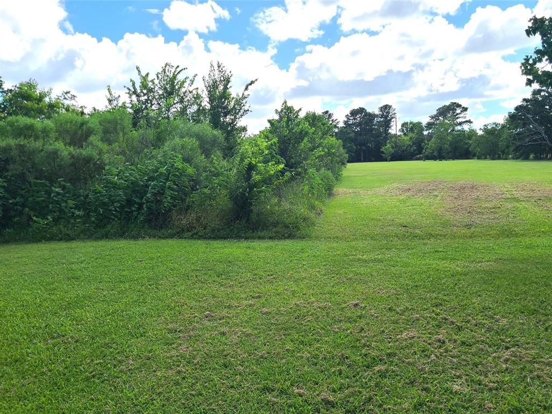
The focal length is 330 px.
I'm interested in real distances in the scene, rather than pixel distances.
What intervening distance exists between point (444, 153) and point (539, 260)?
59.3 metres

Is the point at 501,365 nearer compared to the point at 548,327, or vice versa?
the point at 501,365

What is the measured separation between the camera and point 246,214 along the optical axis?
7578 mm

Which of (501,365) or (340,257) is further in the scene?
(340,257)

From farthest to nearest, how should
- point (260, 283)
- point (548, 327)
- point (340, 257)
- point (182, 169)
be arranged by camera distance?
point (182, 169)
point (340, 257)
point (260, 283)
point (548, 327)

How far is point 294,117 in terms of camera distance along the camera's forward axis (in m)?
12.8

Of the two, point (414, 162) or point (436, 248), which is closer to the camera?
point (436, 248)

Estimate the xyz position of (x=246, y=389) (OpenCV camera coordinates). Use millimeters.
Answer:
(-224, 1377, 2475)

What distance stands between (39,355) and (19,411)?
67cm

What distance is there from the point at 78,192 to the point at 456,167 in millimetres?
27295

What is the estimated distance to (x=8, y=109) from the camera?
875 inches

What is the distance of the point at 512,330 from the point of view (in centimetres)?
307

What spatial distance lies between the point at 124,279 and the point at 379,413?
3.73m

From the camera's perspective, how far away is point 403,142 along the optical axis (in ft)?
225

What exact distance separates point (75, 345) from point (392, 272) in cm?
384

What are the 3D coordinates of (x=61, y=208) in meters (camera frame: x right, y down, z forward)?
(-4.87, 0.04, 7.44)

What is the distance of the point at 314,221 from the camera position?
8.10m

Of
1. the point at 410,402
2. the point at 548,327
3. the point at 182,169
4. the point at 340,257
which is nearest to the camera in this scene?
the point at 410,402

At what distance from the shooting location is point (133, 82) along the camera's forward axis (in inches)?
636

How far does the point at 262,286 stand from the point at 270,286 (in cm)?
10

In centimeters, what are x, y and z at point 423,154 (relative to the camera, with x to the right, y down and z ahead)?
(2792, -990, 6190)

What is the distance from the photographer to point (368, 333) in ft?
10.1

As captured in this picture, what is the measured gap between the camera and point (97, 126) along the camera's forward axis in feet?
31.6
